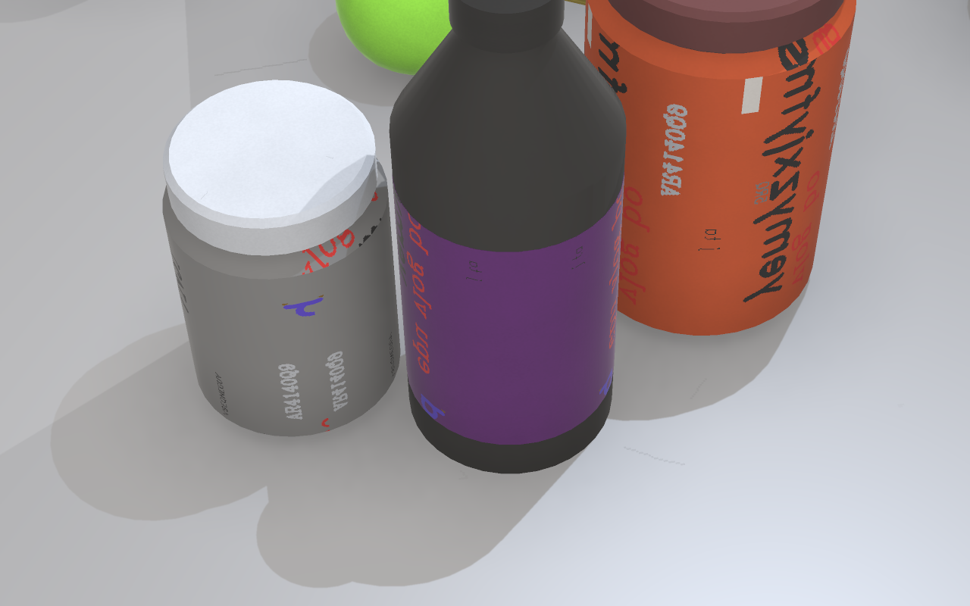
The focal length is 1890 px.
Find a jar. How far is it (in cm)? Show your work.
Position in the image: (283, 256)
Edges: (266, 80), (293, 436)
Size in pixels = √((293 - 266)² + (436 - 80)²) = 357 px
Actual size ≈ 11.1 cm
Distance from the camera = focal length × actual size / size in pixels = 1890 × 11.1 / 357 = 58.8 cm
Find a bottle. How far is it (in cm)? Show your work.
Position in the image: (508, 237)
Edges: (396, 236), (621, 236)
Size in pixels = 621 - 396 = 225 px
Actual size ≈ 6.4 cm
Distance from the camera = focal length × actual size / size in pixels = 1890 × 6.4 / 225 = 53.8 cm
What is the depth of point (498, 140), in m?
0.493
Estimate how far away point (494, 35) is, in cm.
47.7
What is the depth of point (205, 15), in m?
0.735
